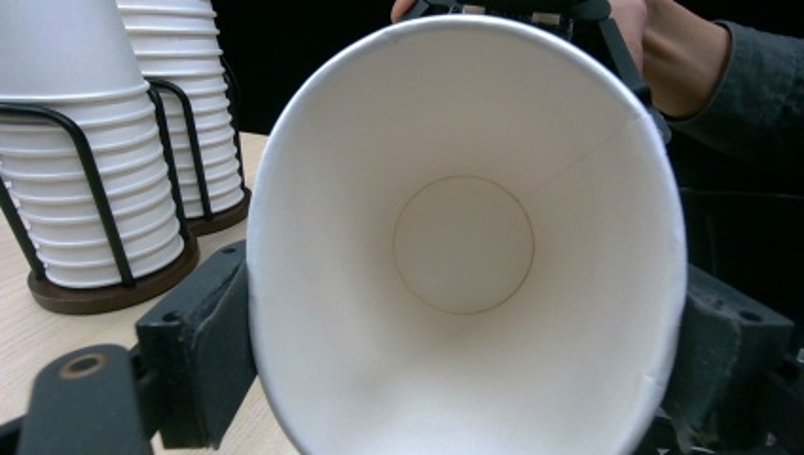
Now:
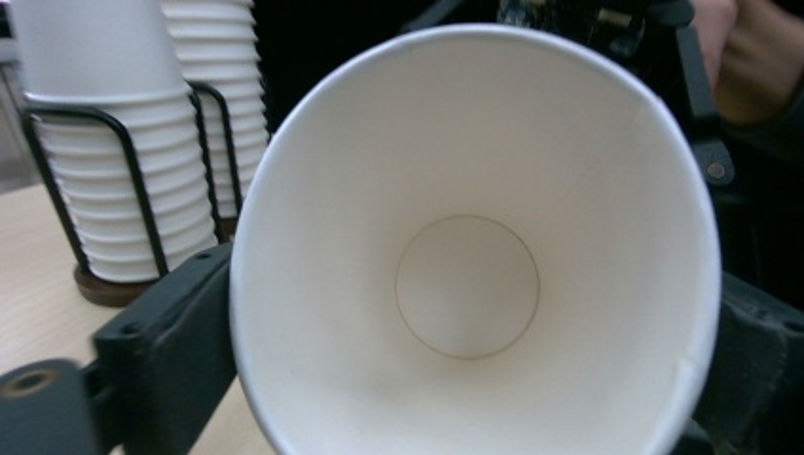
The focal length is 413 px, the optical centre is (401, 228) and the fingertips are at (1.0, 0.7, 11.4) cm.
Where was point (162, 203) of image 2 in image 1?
[122, 205]
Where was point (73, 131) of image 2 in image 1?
[21, 131]
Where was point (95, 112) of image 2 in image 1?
[45, 111]
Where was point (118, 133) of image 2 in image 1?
[71, 133]
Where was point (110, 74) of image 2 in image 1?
[62, 72]
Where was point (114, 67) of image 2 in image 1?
[65, 64]
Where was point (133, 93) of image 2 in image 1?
[87, 91]
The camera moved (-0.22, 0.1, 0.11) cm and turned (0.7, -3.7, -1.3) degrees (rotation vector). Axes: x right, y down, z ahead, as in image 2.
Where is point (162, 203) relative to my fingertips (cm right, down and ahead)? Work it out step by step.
Same point in image 1: (122, 205)
Lens distortion: small
With the camera's turn undone = (122, 205) rotated by (-0.7, 3.7, 1.3) degrees = (160, 205)
Parallax in x = 160 - 162 = -2 px, too small to triangulate
Depth by eye ≈ 26.5 cm
Right of the camera ≈ -15.5 cm
Down from the camera ≈ -1.6 cm
Offset = (right, down, depth) - fingertips = (-15.5, -1.6, 26.5) - (1.0, 0.7, 11.4) = (-16.5, -2.3, 15.1) cm
Would closing now pinch that exact spot? no
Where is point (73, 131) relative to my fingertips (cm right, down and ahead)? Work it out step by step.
Same point in image 1: (21, 131)
Lens distortion: small
With the camera's turn undone = (21, 131) rotated by (-0.7, 3.7, 1.3) degrees = (71, 134)
Parallax in y = 134 - 131 = 3 px, too small to triangulate
Depth by eye ≈ 23.5 cm
Right of the camera ≈ -19.0 cm
Down from the camera ≈ -5.6 cm
Offset = (right, down, depth) - fingertips = (-19.0, -5.6, 23.5) - (1.0, 0.7, 11.4) = (-20.0, -6.3, 12.1) cm
Would closing now pinch that exact spot? no
